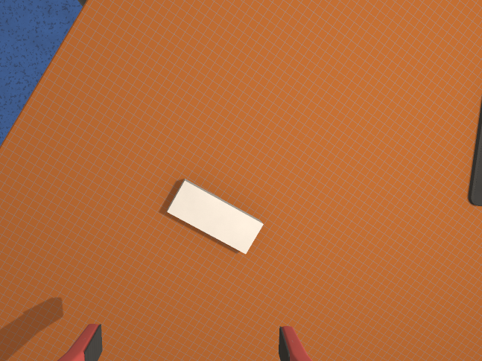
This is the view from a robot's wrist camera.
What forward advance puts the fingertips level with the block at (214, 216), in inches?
9.3

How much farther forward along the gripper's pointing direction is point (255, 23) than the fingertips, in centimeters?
26.7

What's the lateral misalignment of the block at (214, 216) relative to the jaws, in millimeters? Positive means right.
+10

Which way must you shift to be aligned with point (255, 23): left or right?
right

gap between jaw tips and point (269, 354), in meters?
0.316

